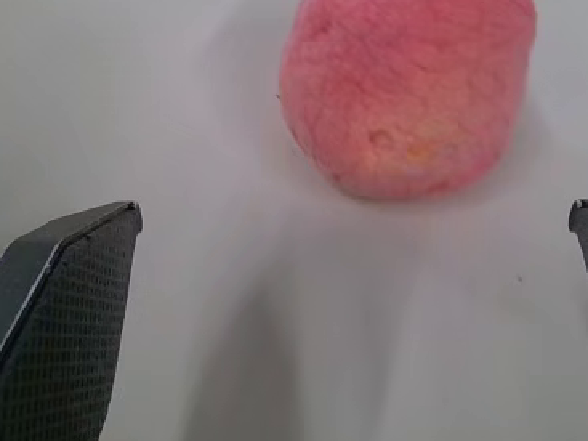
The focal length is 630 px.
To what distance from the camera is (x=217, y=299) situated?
0.426ft

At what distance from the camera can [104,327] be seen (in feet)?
0.28

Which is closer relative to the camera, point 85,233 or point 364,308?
point 85,233

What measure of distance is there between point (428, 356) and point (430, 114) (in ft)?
0.17

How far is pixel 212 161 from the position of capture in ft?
0.50

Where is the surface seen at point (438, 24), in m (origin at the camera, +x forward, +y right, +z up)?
(0.133, 0.031, 0.042)

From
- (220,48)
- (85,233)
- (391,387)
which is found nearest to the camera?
(85,233)

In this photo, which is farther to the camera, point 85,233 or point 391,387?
point 391,387

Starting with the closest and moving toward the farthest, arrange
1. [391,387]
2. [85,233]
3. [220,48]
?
1. [85,233]
2. [391,387]
3. [220,48]

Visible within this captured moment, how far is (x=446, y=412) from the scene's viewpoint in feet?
0.40

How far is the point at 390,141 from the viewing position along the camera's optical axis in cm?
14.0

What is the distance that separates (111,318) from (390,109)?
7.8 cm

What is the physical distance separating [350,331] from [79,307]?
0.221 feet

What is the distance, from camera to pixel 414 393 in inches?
4.88

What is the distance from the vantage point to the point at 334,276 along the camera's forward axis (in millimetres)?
138

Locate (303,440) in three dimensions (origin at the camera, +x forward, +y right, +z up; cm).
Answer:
(11.6, 0.2, -4.0)

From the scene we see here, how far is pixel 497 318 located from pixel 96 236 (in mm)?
90

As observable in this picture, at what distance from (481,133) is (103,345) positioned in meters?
0.10

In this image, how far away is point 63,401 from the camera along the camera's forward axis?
7.1 cm

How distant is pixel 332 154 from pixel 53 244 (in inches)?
3.25

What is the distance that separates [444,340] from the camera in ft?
0.43

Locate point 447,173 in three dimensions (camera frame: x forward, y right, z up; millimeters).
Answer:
(148, 36, 11)

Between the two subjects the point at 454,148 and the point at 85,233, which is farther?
the point at 454,148
